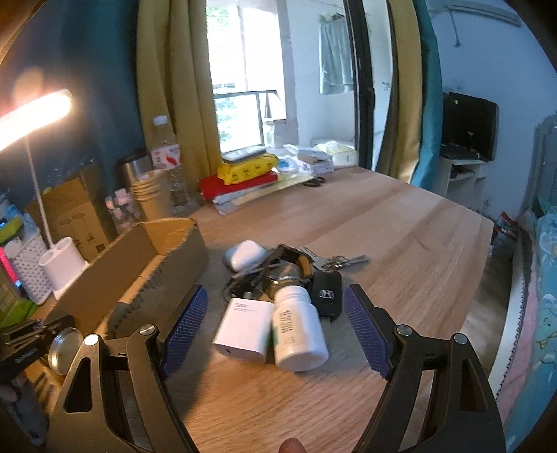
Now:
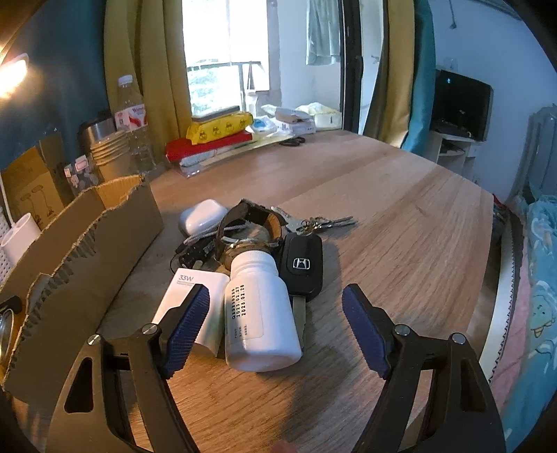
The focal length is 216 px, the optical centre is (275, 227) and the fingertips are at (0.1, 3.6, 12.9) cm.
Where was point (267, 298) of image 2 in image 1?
[305, 319]
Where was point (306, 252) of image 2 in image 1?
[330, 285]
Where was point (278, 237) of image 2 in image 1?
[309, 274]
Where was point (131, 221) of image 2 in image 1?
[187, 258]
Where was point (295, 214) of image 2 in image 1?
[320, 253]
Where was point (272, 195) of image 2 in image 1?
[300, 236]
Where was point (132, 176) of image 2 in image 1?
[182, 218]
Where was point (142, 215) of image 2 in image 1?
[194, 253]
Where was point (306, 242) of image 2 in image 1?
[329, 276]
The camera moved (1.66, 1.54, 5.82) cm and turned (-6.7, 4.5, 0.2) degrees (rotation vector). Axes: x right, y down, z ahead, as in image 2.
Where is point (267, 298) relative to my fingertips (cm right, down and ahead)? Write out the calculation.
Same point in image 1: (305, 319)
Lens distortion: too large to triangulate
Depth by eye ≈ 11.7 cm
Right of the camera ≈ -0.4 cm
Down from the camera ≈ 4.0 cm
Offset = (right, down, depth) - fingertips = (-0.4, 4.0, 11.7) - (0.1, 3.6, 12.9) = (-0.5, 0.4, -1.2) cm
Would the fingertips close on that exact spot? yes
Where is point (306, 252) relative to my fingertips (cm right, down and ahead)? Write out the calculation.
Same point in image 1: (330, 285)
Lens distortion: small
With the camera's turn undone = (330, 285) rotated by (6.7, -4.5, -0.2) degrees = (311, 258)
Shift in y = 258 - 252 = 6 px, too small to triangulate
Depth by eye ≈ 17.5 cm
Right of the camera = (x - centre x) * depth / focal length = (306 - 275) * 17.5 / 216 = 2.5 cm
Down from the camera = (y - centre y) * depth / focal length = (252 - 227) * 17.5 / 216 = 2.0 cm
Offset = (right, down, depth) - fingertips = (2.5, 2.0, 17.5) - (0.1, 3.6, 12.9) = (2.4, -1.6, 4.6) cm
Would the fingertips close on that exact spot? no
